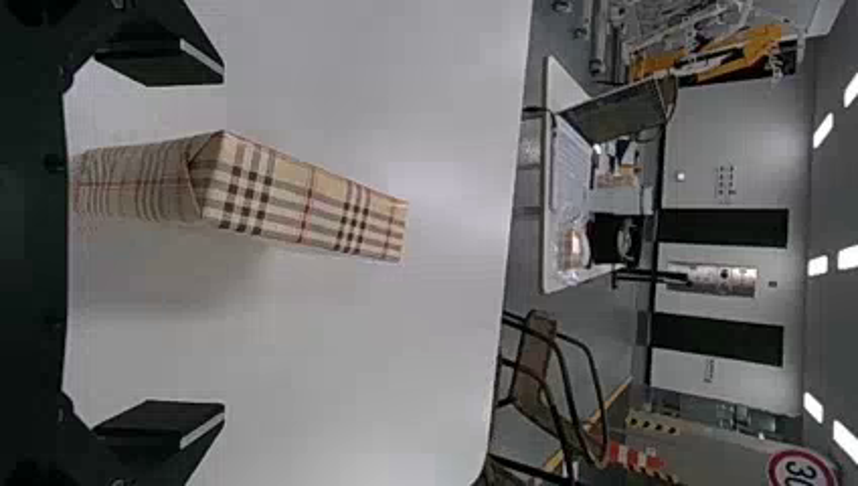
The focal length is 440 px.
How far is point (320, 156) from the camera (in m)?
0.309
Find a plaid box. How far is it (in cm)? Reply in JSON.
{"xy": [213, 179], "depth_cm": 13.5}
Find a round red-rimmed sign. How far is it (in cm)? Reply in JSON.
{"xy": [794, 464], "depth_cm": 346.7}
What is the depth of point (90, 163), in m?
0.179
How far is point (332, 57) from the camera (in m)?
0.315
